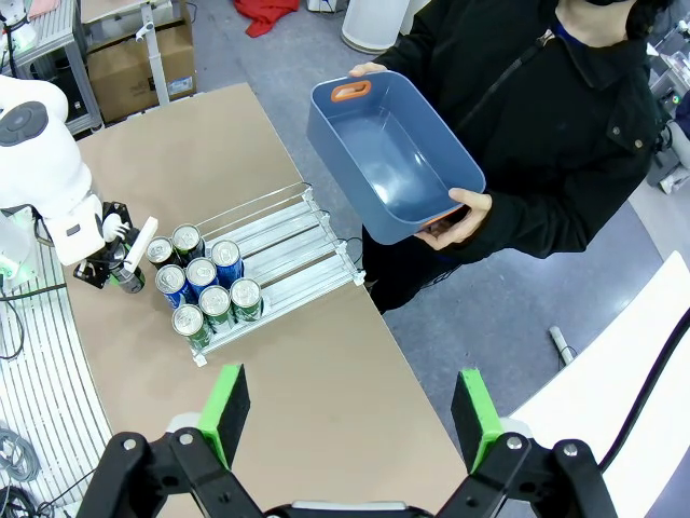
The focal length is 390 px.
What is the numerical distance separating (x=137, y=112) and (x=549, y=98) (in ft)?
7.14

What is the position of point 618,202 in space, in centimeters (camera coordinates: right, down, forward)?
(49.2, -12.1, 56.1)

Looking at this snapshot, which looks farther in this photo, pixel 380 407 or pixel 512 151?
pixel 380 407

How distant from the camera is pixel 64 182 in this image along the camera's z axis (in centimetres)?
35.8

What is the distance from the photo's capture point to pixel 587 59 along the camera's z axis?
1.461 ft

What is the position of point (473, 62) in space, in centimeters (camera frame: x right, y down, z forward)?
(22.7, -36.0, 57.8)

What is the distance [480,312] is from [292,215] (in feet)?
4.42

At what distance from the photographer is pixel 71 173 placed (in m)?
0.36

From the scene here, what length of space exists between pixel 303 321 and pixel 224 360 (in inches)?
6.89

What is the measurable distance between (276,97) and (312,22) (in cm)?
91.6

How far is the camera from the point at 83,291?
2.276ft

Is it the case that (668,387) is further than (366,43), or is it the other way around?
(366,43)

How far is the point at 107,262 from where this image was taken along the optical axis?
514mm

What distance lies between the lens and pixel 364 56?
2409mm

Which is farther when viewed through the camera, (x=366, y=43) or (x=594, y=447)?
(x=366, y=43)

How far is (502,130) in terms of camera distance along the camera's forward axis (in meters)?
0.59

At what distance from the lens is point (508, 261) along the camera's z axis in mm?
2015
